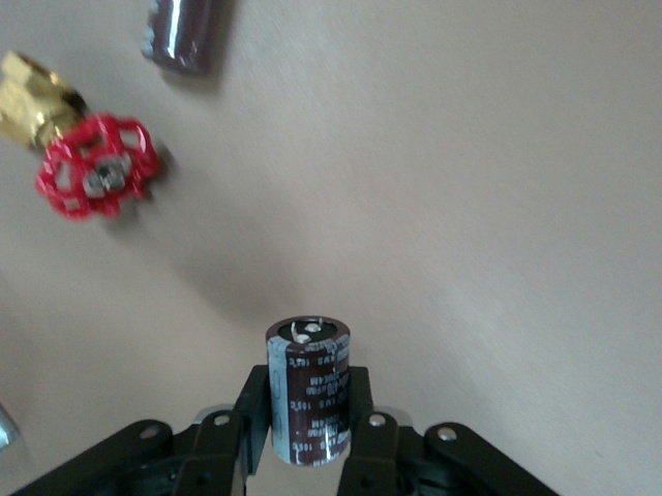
1. I'd like the real length of the dark-brown electrolytic capacitor, please.
5.2 cm.
2. need width of the dark-brown electrolytic capacitor
2.7 cm.
3. What distance is the red-handled valve from the camera at?
16.2 cm.
